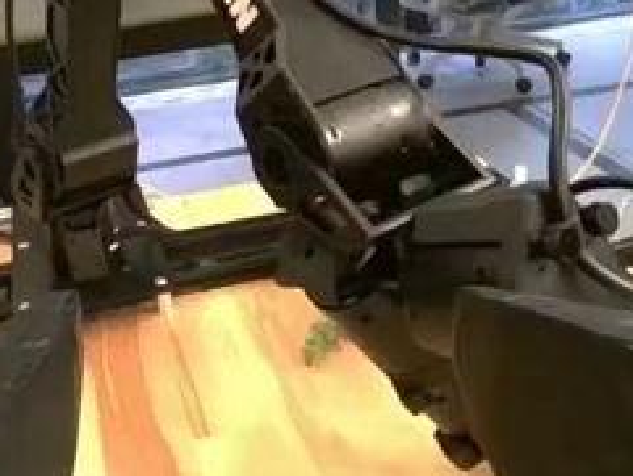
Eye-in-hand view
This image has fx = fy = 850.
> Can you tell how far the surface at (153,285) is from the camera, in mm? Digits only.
670
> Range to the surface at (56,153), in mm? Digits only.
596
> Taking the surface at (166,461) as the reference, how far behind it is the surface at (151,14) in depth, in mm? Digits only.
473
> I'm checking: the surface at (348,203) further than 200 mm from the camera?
Yep.
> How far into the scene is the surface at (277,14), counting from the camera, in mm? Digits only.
392
